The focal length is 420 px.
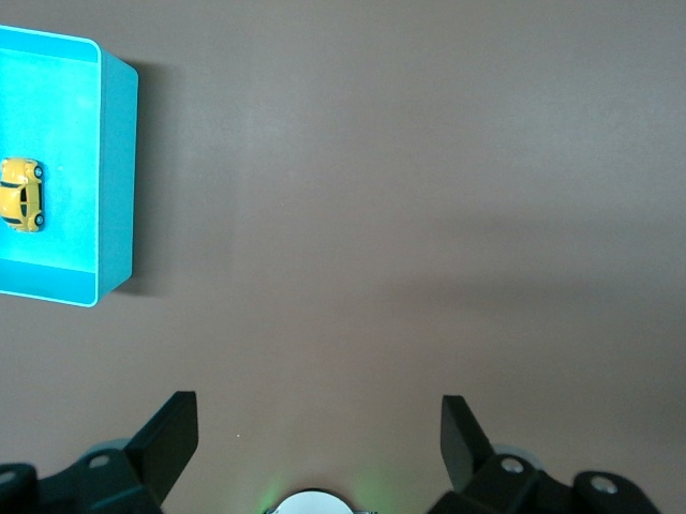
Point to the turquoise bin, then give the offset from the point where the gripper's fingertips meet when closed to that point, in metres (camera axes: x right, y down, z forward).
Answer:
(116, 172), offset (-0.287, -0.177, 0.369)

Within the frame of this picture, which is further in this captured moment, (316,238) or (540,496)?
(316,238)

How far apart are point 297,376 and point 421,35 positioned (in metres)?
0.520

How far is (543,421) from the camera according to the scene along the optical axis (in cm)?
65.7

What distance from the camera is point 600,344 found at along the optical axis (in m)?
0.624

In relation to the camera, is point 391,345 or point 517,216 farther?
point 391,345

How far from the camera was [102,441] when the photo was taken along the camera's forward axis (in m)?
0.693

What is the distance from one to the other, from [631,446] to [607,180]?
16.94 inches

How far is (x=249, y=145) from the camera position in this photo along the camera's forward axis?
576mm

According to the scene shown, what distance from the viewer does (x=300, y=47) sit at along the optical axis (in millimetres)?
545

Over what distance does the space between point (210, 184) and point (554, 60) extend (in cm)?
49.3

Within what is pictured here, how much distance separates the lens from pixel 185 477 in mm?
706

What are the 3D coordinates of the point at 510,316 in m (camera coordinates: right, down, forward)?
(0.246, 0.082, 0.619)

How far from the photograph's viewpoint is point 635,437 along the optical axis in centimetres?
65.7

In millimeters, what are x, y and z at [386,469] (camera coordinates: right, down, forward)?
(67, 346, 688)

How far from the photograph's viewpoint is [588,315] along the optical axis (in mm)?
615

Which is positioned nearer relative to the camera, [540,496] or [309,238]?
[540,496]

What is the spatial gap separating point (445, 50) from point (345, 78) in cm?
13.5

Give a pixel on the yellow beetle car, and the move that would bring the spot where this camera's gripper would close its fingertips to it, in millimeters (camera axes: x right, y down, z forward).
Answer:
(21, 195), offset (-441, -154, 408)
